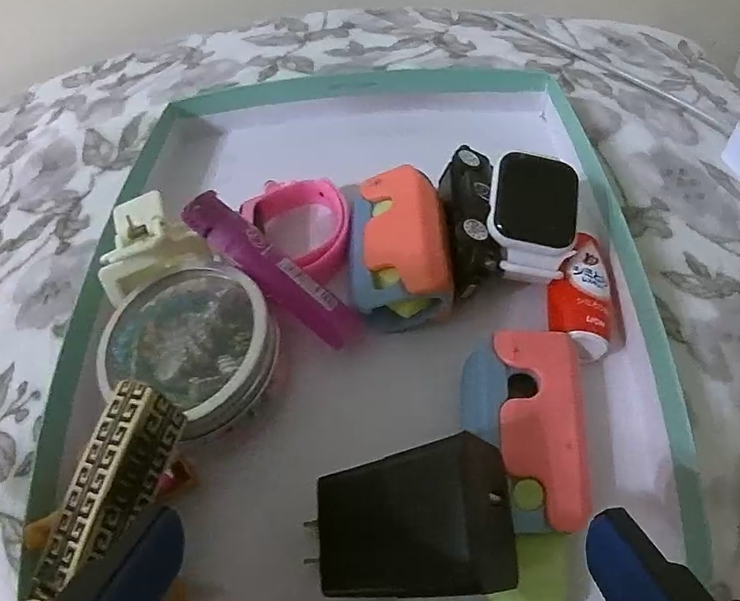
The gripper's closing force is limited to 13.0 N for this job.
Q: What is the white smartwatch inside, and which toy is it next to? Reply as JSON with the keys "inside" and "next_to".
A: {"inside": "tray with a green rim", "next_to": "black toy car"}
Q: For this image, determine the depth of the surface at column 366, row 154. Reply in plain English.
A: Roughly 257 millimetres from the viewpoint.
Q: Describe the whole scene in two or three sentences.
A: A shallow tray with a green rim and a pale inside sits on a cloth with a grey leaf and flower pattern. It holds a mix of small things, including a smartwatch, a black plug-in adapter, a round clear-topped container, a purple tube, a small red bottle and some orange and blue plastic items. Two dark blue gripper tips show at the bottom of the view.
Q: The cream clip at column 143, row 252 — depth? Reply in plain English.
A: Approximately 175 millimetres.
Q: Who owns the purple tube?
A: Can't tell from the photo.
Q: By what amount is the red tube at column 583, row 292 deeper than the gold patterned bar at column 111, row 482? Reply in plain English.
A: That's about 65 millimetres.
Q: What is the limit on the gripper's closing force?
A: The closing force is limited to 13.0 N.
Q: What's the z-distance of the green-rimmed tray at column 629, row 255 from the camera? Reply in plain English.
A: I'd estimate 175 millimetres.
